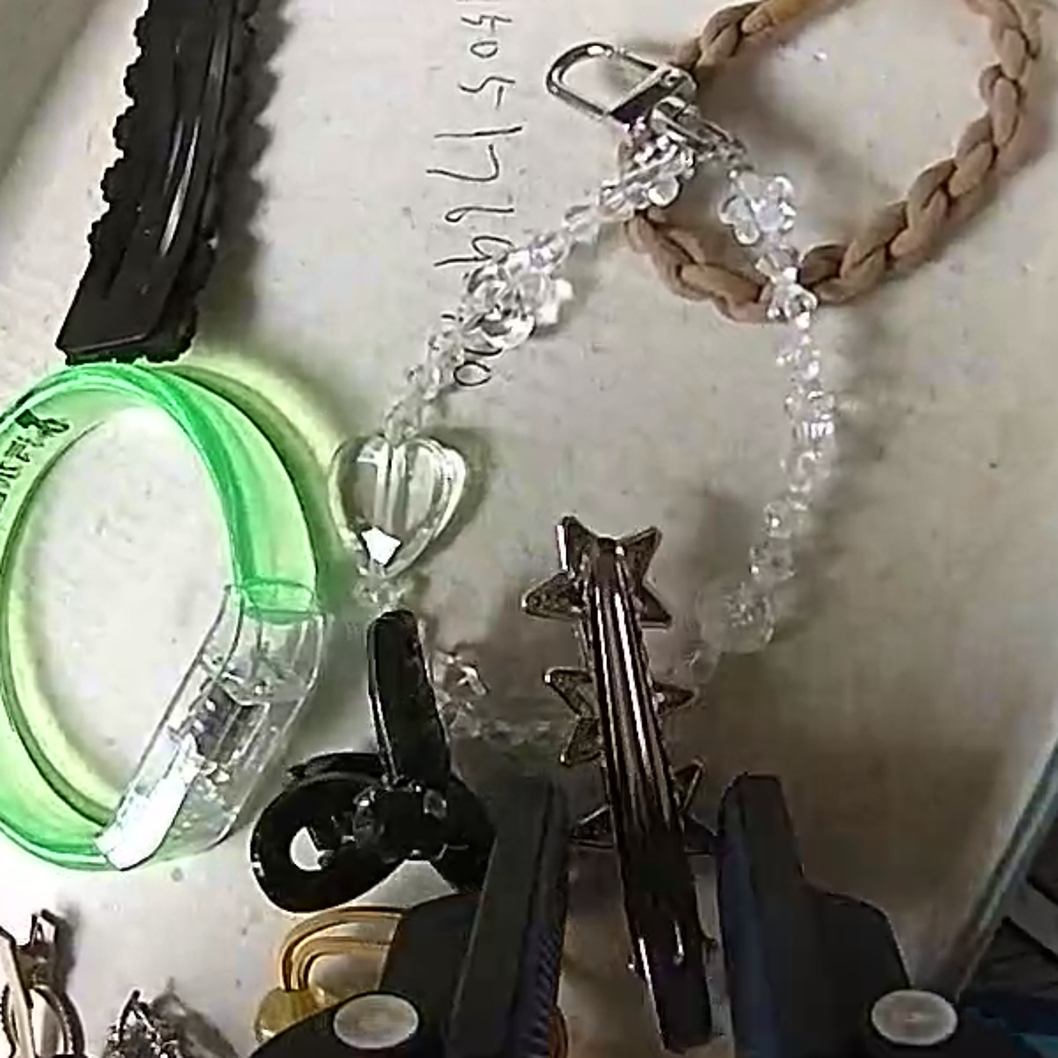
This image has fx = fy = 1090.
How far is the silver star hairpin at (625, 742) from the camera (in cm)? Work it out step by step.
Physical size ≈ 6.6 cm
Opposite edges: (582, 525), (686, 1049)
Size in the image = √((686 − 582)² + (1049 − 525)²) = 534 px
Distance = focal length × physical size / size in the image = 1090 × 6.6 / 534 = 13.5 cm
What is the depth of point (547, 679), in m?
0.14
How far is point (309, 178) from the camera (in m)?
0.15
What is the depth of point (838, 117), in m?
0.13
